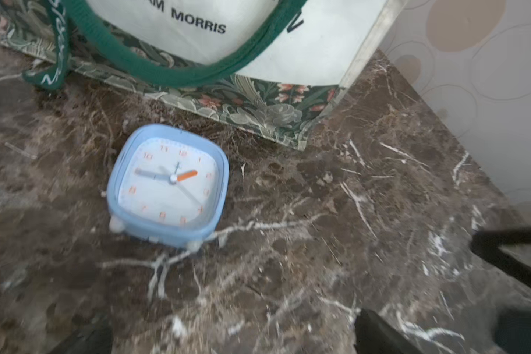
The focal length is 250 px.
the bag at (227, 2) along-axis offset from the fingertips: 12.0 cm
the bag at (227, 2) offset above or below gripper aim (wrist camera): 11.3 cm up
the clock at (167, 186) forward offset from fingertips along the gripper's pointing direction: 12.5 cm
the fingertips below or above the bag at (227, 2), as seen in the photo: below
